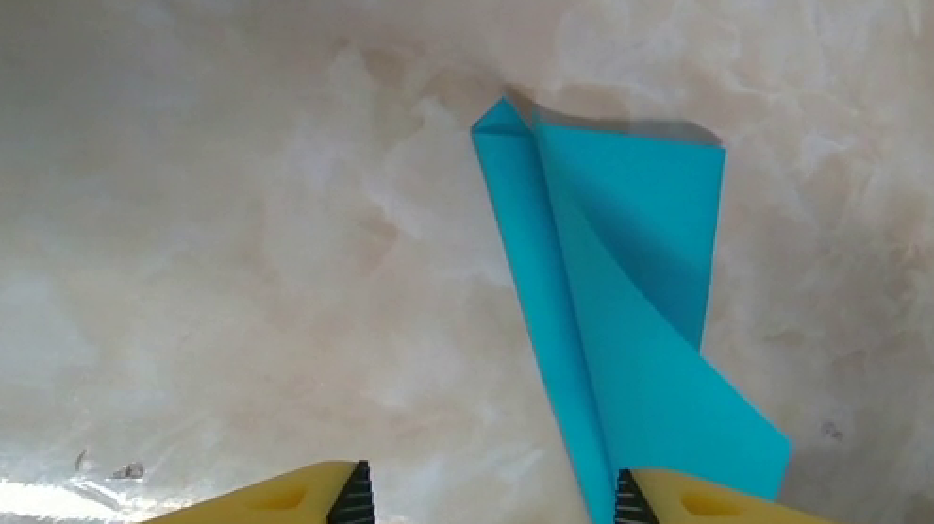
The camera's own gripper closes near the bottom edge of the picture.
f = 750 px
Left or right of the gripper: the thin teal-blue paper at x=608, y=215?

right

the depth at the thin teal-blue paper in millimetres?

201

